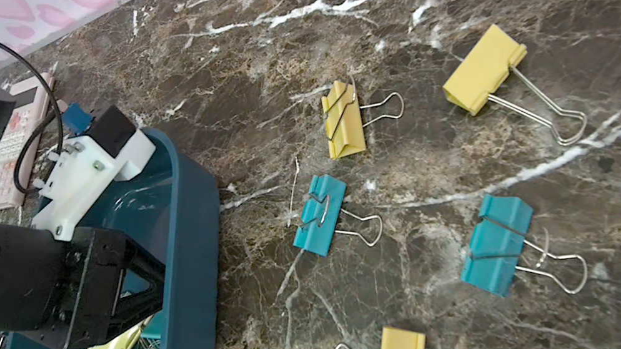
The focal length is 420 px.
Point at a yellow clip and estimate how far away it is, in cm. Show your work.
Position in the image: (500, 53)
Edges: (457, 105), (510, 38)
Apparent size = √((510 - 457)² + (105 - 38)²) = 85 px
Real size ≈ 5.3 cm
Distance from the camera = focal length · real size / apparent size = 420 · 5.3 / 85 = 26.2 cm
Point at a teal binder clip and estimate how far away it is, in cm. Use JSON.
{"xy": [500, 235], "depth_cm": 23.5}
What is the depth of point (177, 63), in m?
0.447
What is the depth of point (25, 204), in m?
0.491
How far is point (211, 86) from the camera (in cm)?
41.1
